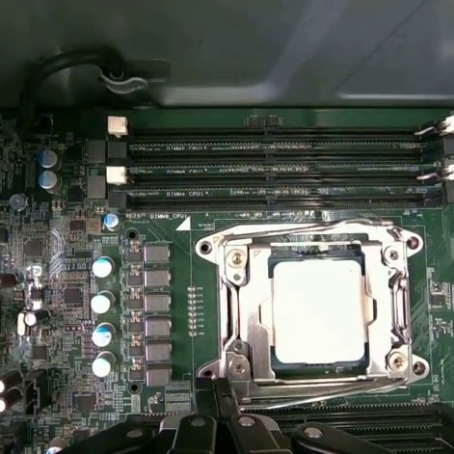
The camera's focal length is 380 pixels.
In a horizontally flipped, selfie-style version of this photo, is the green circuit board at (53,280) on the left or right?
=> Right.
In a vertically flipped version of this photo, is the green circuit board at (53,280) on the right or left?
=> Left.
